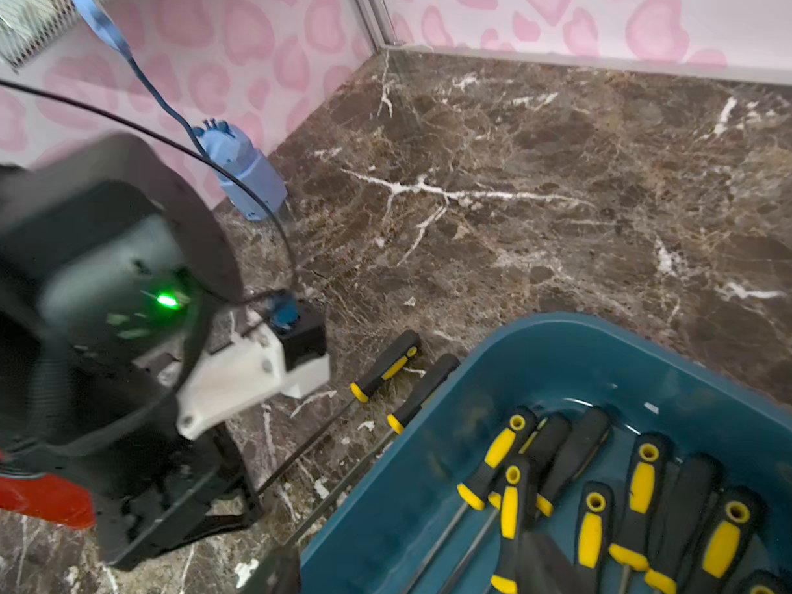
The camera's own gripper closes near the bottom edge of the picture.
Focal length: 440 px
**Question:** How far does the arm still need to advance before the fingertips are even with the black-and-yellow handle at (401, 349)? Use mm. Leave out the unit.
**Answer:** 214

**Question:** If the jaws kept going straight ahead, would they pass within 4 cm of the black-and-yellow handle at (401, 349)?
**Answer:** No.

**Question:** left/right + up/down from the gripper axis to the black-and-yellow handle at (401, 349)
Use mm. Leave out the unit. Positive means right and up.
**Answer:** [-2, -70]

